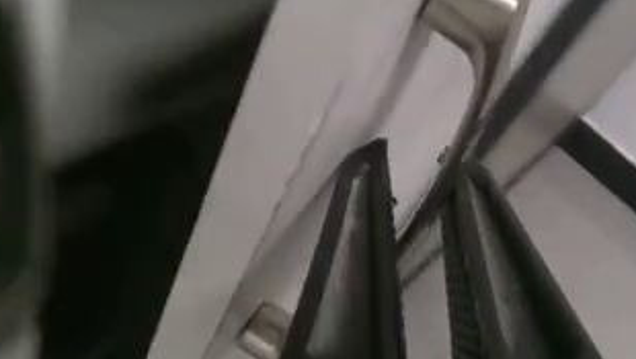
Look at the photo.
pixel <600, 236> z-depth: 43 inches
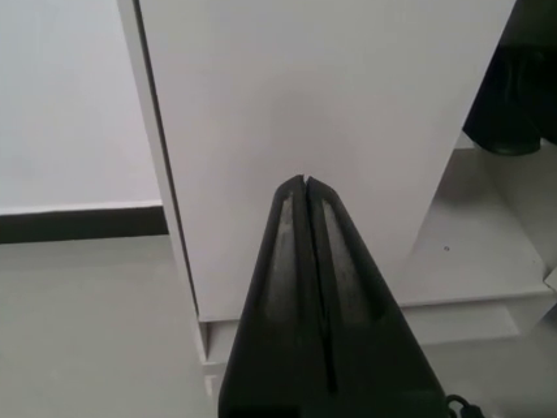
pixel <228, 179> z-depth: 13 inches
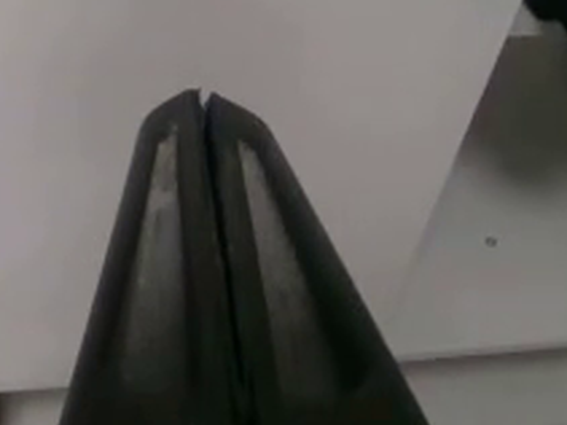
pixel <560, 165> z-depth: 25 inches
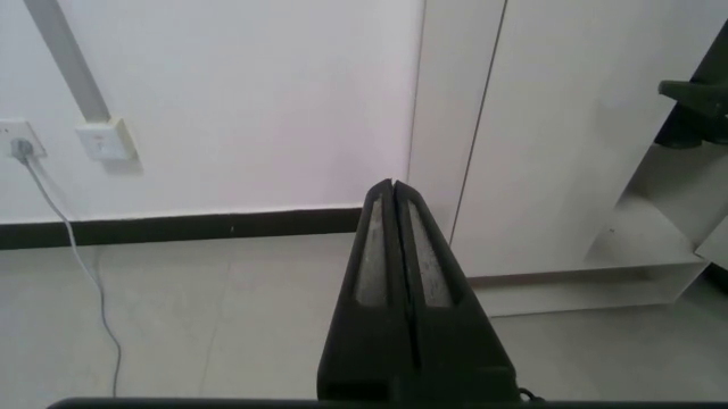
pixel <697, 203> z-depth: 25 inches
